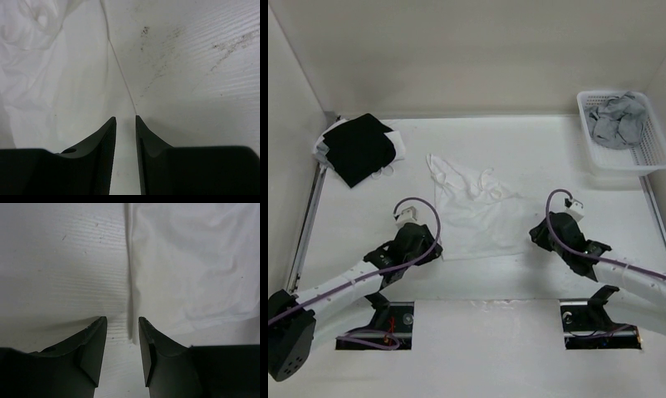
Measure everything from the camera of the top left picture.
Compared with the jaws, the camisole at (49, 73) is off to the left.
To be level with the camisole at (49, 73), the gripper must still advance 10.7 centimetres.
